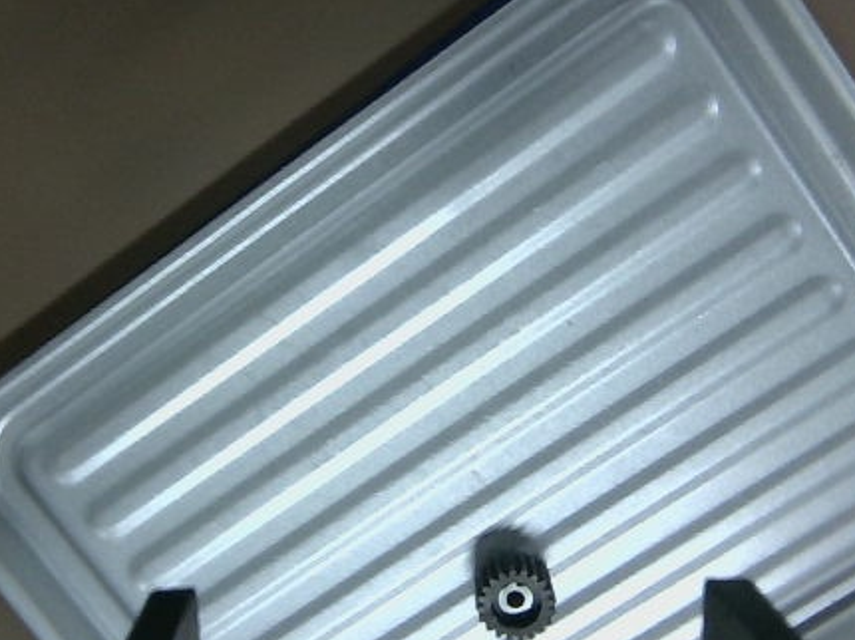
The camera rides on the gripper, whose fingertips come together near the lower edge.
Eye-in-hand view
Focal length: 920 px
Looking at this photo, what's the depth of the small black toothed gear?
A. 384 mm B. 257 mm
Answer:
B. 257 mm
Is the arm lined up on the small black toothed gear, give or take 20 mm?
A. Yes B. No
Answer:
B. No
